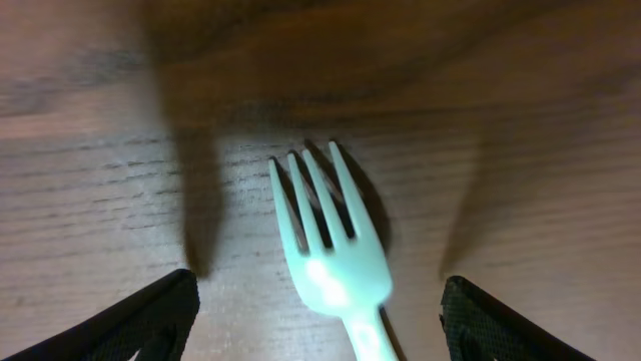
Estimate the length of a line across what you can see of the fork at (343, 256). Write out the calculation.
Physical span ≈ 2.5 cm
Opposite edges: (290, 273), (380, 245)
Apparent span = √((380 - 290)² + (273 - 245)²) = 94 px
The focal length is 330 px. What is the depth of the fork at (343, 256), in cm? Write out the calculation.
Depth = focal length · physical span / apparent span = 330 · 2.5 / 94 = 8.8 cm
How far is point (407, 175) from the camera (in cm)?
8.2
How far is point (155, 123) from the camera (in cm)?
7.4
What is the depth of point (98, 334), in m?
0.06
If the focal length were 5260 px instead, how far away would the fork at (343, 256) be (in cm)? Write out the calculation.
Depth = focal length · physical span / apparent span = 5260 · 2.5 / 94 = 139.9 cm
